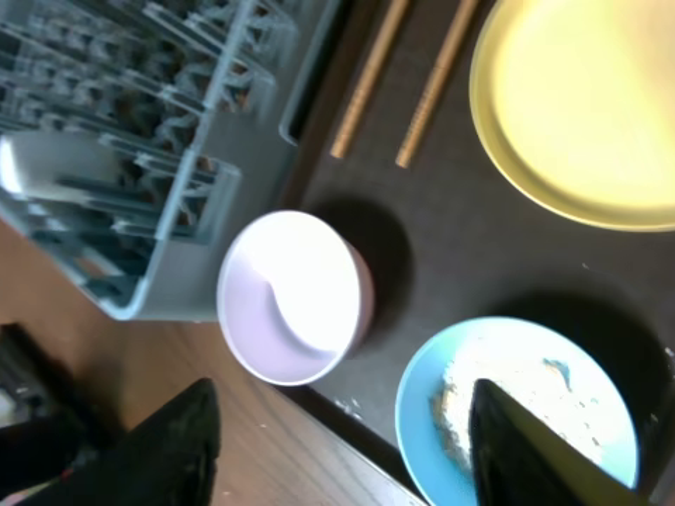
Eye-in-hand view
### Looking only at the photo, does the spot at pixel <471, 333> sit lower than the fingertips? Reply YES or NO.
NO.

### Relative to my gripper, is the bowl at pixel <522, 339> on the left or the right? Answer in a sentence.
I'd say right.

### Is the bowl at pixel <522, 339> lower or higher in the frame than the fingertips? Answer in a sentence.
In the frame, the bowl at pixel <522, 339> appears higher than the fingertips.

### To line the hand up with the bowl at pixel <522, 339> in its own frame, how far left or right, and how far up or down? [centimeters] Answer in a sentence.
It's 10.6 cm right and 8.7 cm down.

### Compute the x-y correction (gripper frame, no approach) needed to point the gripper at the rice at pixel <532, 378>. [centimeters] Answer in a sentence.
The gripper should go 11.5 cm right and 11.2 cm down.

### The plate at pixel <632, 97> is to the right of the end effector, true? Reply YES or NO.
YES

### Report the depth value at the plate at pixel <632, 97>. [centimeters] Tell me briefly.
26.0 cm or so.

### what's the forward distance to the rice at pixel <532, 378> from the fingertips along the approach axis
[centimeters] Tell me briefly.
Something like 14.5 cm.

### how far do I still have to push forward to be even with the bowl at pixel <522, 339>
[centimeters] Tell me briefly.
15.0 cm in the pointing direction.

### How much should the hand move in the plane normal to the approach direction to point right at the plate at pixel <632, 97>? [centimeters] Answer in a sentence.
Go 16.7 cm right and 4.3 cm up.

